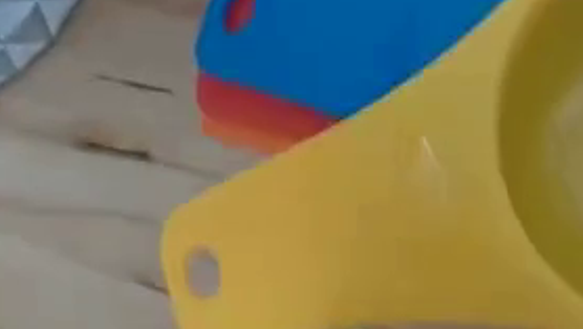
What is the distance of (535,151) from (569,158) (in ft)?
0.04

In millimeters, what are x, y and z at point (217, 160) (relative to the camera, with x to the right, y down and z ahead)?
(-22, -1, 198)

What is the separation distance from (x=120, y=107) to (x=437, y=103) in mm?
128

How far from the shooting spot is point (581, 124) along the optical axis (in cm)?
13.3

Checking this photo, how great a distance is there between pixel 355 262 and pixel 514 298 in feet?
0.09

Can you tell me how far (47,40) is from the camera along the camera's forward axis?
0.730 feet

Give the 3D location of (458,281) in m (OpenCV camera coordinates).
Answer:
(0.027, 0.019, 0.110)

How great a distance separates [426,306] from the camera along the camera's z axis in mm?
113

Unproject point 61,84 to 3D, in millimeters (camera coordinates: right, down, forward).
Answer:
(-75, -25, 223)

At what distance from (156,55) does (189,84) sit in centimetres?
1.6

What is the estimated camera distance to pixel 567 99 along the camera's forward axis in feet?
0.43

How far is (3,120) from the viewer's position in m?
0.23

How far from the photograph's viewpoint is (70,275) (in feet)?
0.68

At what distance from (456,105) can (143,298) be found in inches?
4.80

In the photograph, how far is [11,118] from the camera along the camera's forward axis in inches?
8.96

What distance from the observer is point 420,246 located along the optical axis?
0.367 feet

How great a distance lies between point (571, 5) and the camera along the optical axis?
11.7 centimetres
